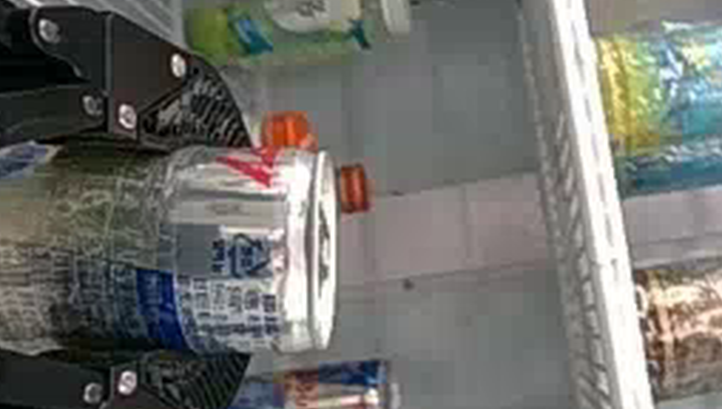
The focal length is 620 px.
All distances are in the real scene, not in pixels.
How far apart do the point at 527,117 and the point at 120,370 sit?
528 mm

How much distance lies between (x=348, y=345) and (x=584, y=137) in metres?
0.406

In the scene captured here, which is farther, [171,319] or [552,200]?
[552,200]

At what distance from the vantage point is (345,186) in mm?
470

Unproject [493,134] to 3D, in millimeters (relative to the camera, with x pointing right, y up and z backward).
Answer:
(131, 69, -603)

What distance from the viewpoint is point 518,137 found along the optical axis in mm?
595

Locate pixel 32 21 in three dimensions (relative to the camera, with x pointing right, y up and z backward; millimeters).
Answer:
(-57, 32, -121)

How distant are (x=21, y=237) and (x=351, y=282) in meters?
0.473

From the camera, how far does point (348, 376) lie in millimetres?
430

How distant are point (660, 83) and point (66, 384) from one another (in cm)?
27.6

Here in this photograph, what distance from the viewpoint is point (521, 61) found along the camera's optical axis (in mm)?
609

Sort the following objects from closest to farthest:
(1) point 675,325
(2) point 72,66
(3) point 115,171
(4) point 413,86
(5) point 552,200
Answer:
1. (2) point 72,66
2. (3) point 115,171
3. (1) point 675,325
4. (5) point 552,200
5. (4) point 413,86

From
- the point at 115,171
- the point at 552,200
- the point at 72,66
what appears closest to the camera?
the point at 72,66

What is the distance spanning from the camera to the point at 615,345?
0.732 ft

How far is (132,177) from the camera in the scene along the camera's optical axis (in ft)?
0.487

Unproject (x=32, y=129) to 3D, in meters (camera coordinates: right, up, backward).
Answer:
(-0.057, 0.013, -0.120)

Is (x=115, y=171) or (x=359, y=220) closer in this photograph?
(x=115, y=171)

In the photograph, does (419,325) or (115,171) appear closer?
(115,171)

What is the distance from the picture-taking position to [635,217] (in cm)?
54.4

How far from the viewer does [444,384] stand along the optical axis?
1.856ft

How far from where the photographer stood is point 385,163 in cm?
63.2

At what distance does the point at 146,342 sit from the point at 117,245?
0.023 meters

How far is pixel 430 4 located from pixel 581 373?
1.292 feet
